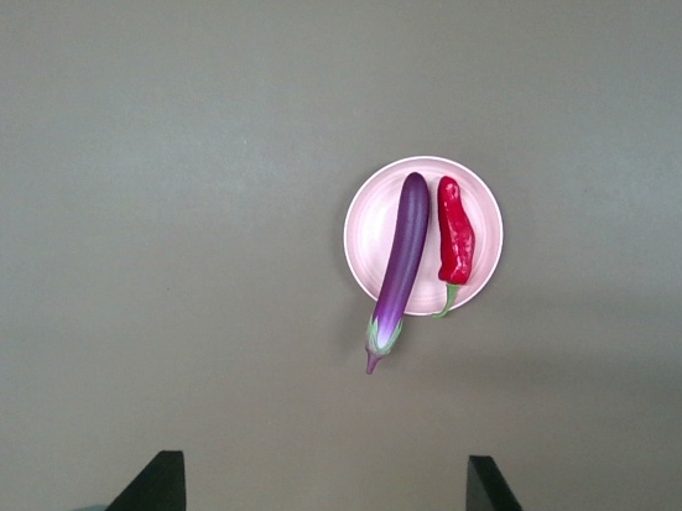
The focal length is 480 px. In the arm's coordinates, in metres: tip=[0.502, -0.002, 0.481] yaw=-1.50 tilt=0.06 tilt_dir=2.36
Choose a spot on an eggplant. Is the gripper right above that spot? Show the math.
Eggplant: pixel (402, 254)
Going straight down, the gripper lands at: (366, 301)
Error right in the image ≈ 0.046 m
Error up in the image ≈ 0.064 m
Image right, in the arm's axes = (cos(yaw), sin(yaw)) = (cos(-1.50), sin(-1.50)) = (0.071, -0.997)
Image up, in the arm's axes = (-sin(yaw), cos(yaw)) = (0.997, 0.071)
Move = error right × image right + error up × image up = 0.046 × (0.071, -0.997) + 0.064 × (0.997, 0.071) = (0.067, -0.041) m
Goal = tip + move = (0.502, -0.002) + (0.067, -0.041) = (0.569, -0.043) m
Length of the move = √(0.067² + (-0.041)²) = 0.079 m
Lined up (within 0.02 m)? 0.079 ≥ 0.02, so no
